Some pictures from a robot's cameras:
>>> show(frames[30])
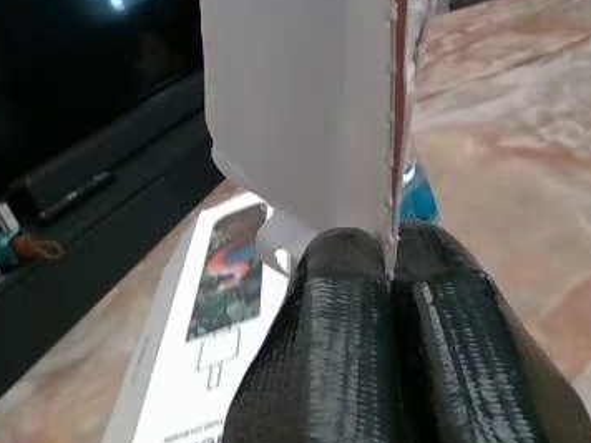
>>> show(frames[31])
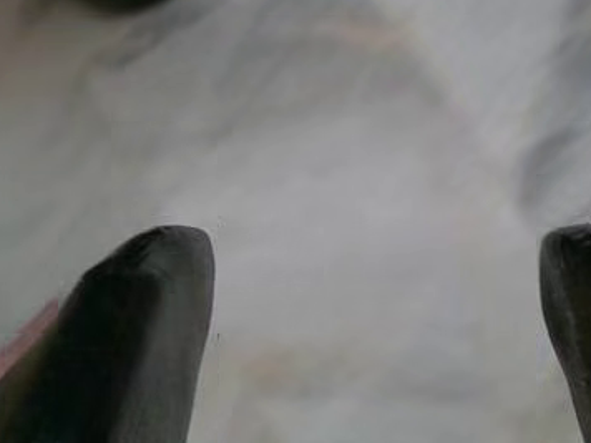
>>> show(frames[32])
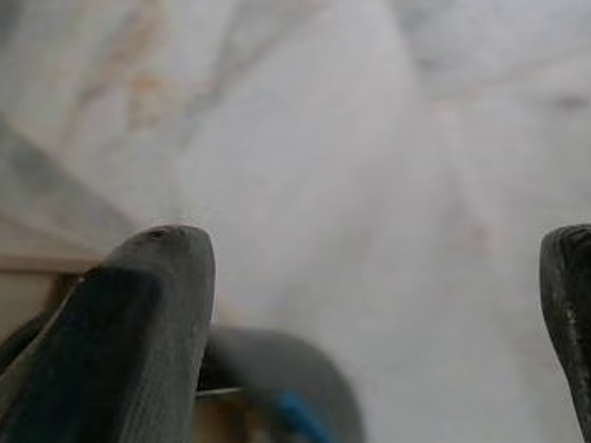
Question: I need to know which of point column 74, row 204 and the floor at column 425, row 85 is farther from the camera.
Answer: Point column 74, row 204

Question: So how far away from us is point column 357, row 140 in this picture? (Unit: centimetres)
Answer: 72.5 cm

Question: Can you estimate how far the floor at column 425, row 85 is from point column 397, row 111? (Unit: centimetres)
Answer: 4.1 cm

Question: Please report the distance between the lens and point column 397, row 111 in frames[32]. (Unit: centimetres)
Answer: 71.3 cm

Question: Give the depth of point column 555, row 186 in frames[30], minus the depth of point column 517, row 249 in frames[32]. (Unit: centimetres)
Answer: -28.3 cm

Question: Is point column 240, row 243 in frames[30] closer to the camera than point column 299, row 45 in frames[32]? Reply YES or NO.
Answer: YES

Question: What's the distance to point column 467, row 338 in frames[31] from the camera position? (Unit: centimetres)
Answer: 63.8 cm

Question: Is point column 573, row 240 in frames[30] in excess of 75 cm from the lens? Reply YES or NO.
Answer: NO

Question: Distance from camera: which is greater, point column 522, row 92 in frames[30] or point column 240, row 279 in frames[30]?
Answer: Point column 522, row 92 in frames[30]

